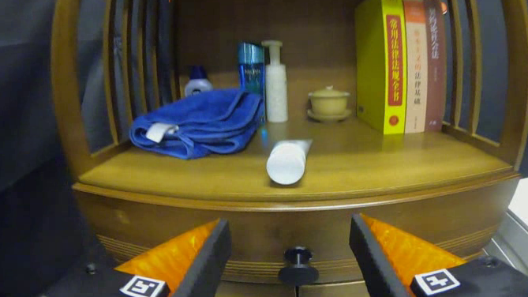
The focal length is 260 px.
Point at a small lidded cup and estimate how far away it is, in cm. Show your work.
Position in the image: (328, 103)
Edge pixels: (308, 103), (348, 103)
Size in the image = 348 − 308 = 40 px
Actual size ≈ 7.7 cm
Depth = focal length × actual size / size in the image = 260 × 7.7 / 40 = 50.0 cm
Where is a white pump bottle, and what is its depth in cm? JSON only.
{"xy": [275, 82], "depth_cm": 50.1}
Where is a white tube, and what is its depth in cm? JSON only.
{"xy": [288, 160], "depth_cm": 23.9}
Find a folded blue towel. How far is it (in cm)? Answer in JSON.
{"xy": [200, 121], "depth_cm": 32.6}
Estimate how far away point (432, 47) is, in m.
0.370
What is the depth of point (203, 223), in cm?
21.9
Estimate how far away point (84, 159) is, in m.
0.250
